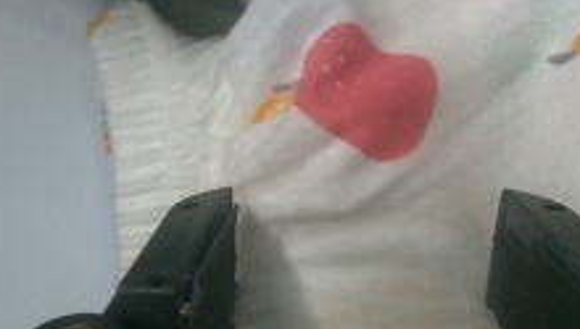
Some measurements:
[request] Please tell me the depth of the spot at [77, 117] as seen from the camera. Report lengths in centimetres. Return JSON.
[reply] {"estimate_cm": 15.7}
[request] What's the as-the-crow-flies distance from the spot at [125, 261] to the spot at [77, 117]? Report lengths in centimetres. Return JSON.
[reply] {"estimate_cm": 5.6}
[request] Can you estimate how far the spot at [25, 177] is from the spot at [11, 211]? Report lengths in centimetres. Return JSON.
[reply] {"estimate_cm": 1.0}
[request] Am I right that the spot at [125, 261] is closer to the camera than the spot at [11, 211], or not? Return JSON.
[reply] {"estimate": true}
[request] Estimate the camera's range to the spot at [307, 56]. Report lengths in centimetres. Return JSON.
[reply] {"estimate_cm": 13.5}
